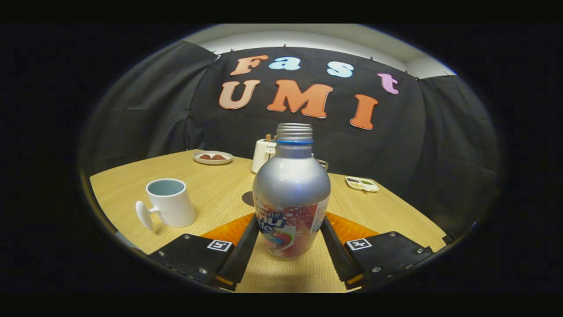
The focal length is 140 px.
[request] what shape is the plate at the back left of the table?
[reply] round or oval
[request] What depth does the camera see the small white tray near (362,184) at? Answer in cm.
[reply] It's 61.3 centimeters away.
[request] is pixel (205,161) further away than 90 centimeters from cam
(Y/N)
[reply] N
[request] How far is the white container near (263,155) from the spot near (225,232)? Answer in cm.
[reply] Roughly 50.3 centimeters.
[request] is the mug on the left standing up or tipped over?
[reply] the mug is standing upright.
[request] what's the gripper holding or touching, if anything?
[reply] looks like a silver bottle
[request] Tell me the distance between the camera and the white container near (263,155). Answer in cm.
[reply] Close to 58.9 centimeters.
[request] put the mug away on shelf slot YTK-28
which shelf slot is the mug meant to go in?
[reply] it should go in slot YTK-28.
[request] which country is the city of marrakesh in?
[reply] marrakesh is in morocco.
